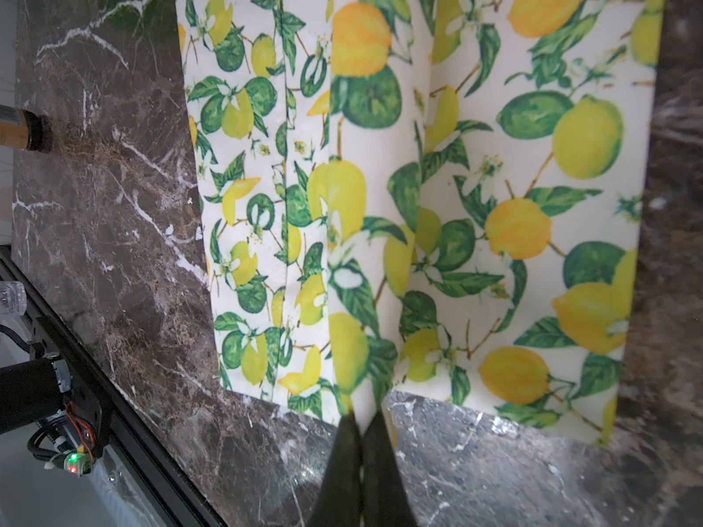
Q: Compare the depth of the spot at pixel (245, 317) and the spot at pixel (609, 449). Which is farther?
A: It would be the spot at pixel (245, 317).
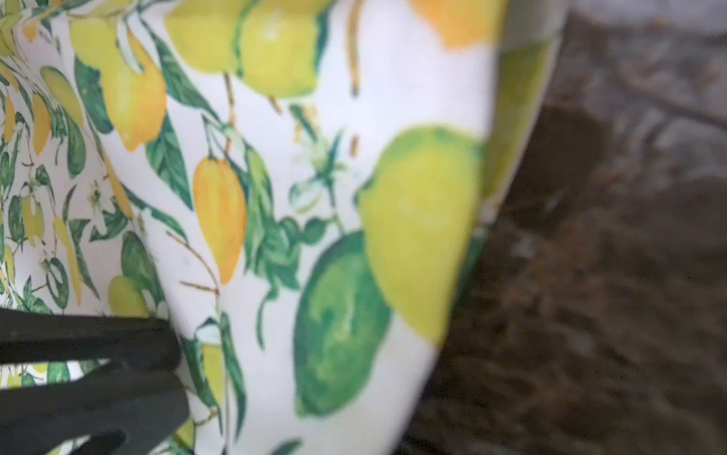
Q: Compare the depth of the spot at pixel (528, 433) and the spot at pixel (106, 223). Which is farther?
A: It would be the spot at pixel (106, 223).
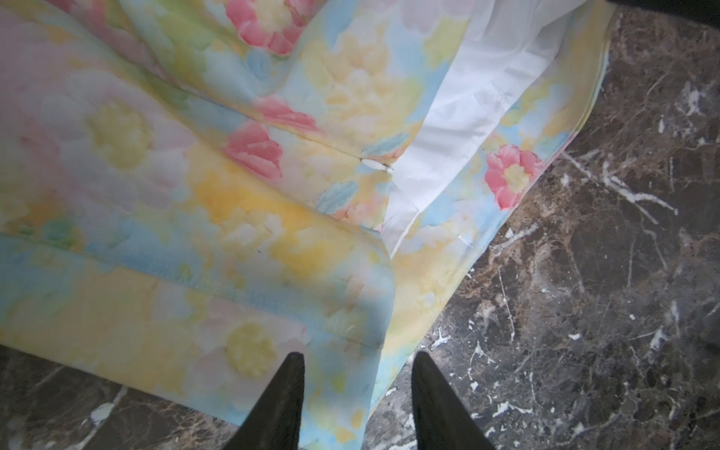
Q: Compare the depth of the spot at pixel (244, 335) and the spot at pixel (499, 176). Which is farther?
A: It would be the spot at pixel (499, 176).
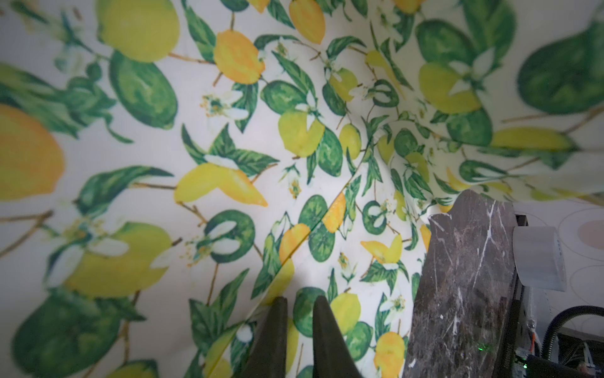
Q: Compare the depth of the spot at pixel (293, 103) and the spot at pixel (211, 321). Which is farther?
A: It would be the spot at pixel (293, 103).
